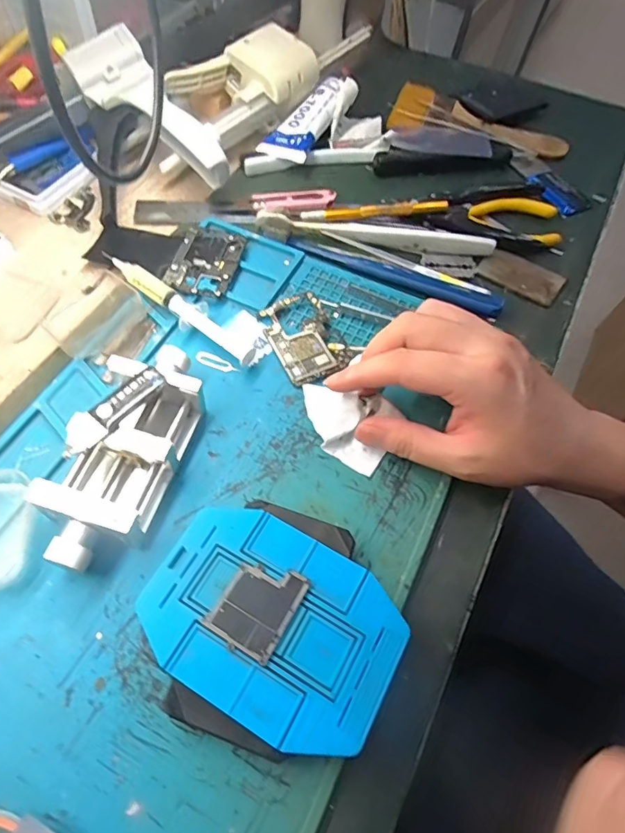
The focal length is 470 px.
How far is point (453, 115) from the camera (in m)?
0.431
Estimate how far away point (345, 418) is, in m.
0.278
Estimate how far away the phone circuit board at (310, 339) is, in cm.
32.0
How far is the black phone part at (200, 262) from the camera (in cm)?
34.9
